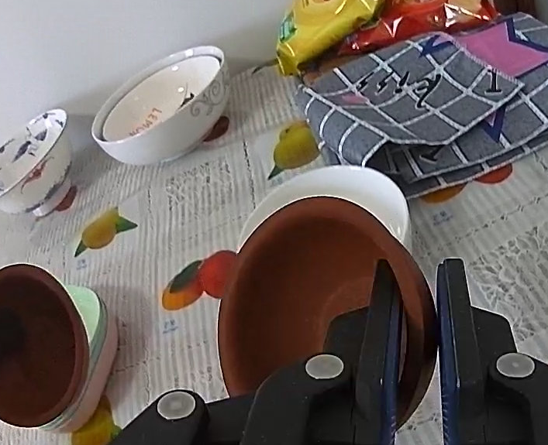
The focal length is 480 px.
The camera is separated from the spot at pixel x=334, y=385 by 7.8 centimeters.
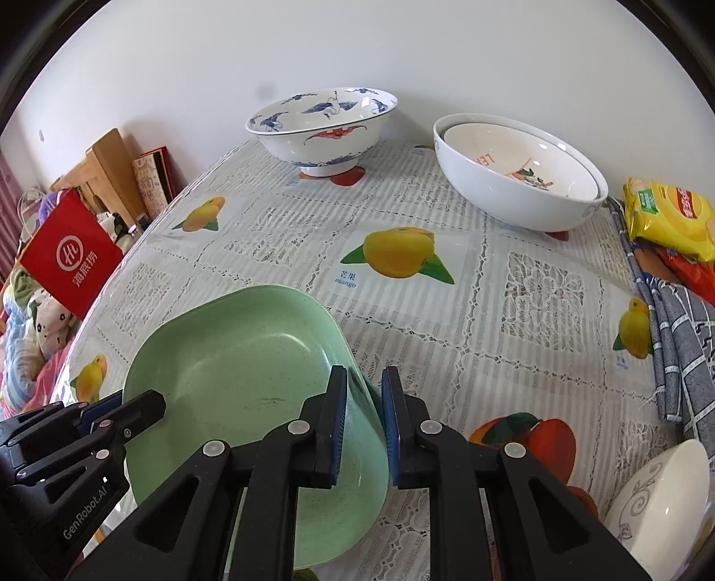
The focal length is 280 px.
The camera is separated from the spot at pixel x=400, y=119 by 33.4 centimeters.
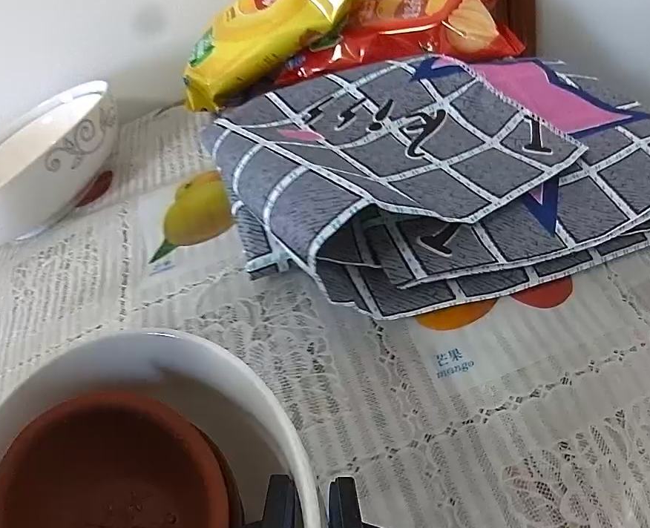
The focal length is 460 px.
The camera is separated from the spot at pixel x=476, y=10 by 30.3 centimeters.
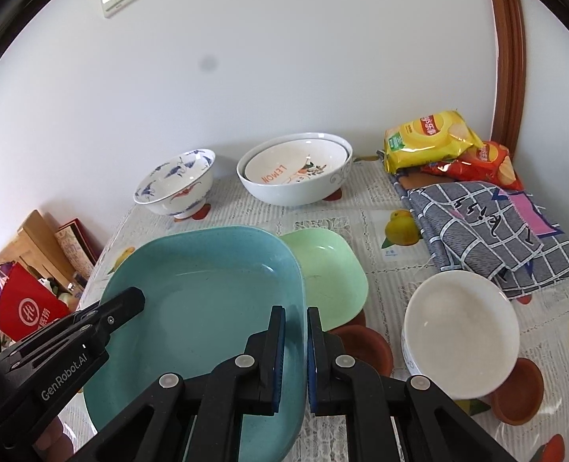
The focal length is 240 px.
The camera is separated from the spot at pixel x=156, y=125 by 46.3 centimeters.
